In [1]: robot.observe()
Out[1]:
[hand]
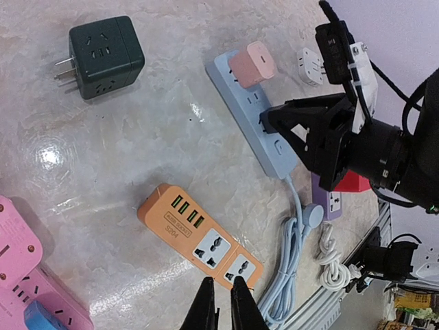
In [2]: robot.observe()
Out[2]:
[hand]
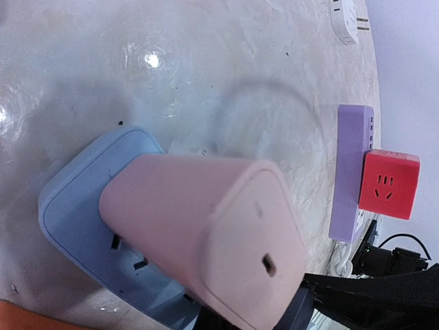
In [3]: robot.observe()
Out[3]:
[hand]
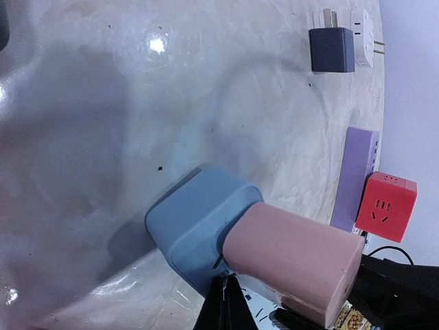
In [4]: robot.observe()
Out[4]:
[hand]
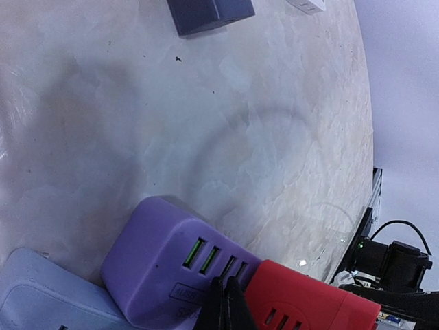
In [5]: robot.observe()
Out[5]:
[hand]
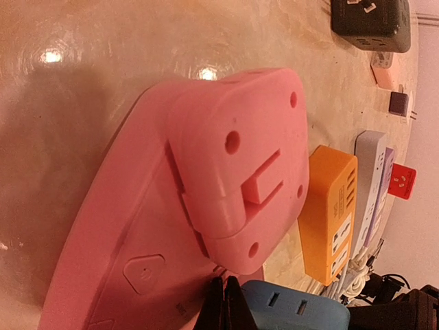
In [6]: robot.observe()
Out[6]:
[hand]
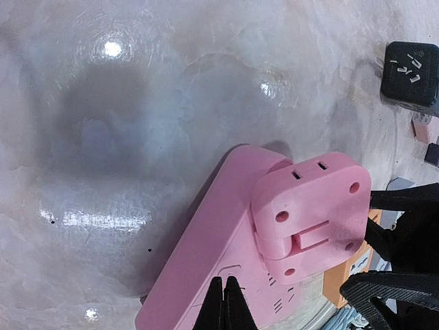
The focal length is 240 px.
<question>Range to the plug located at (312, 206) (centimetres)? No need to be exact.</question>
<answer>Roughly 10 cm from the viewpoint.</answer>
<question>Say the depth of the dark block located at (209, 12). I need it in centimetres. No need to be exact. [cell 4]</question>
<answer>Roughly 8 cm from the viewpoint.</answer>
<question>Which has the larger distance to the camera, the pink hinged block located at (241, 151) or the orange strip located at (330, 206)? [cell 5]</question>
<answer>That's the orange strip.</answer>
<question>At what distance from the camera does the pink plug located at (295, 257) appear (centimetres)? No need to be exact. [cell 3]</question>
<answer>7 cm.</answer>
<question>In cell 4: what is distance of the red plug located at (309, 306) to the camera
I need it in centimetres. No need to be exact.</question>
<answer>Roughly 8 cm.</answer>
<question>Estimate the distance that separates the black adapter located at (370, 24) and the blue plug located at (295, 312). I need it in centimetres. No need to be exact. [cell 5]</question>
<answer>I'd say 19 cm.</answer>
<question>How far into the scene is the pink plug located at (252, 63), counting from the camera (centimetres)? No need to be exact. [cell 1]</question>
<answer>Around 25 cm.</answer>
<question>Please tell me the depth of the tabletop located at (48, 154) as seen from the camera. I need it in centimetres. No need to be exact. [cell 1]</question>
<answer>19 cm from the camera.</answer>
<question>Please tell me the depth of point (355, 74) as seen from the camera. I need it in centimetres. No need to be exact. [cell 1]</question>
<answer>It's 16 cm away.</answer>
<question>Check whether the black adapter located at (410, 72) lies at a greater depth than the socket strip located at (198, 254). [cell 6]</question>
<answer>Yes</answer>
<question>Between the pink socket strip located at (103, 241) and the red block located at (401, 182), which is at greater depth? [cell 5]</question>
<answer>The red block lies farther out.</answer>
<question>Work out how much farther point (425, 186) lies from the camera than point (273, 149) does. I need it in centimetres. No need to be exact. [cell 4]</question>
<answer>Estimated 26 cm.</answer>
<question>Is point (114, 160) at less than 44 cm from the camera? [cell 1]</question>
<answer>Yes</answer>
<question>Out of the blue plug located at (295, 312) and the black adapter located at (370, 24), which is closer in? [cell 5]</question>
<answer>The blue plug, it seems.</answer>
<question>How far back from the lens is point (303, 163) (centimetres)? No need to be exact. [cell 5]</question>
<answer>Depth: 10 cm.</answer>
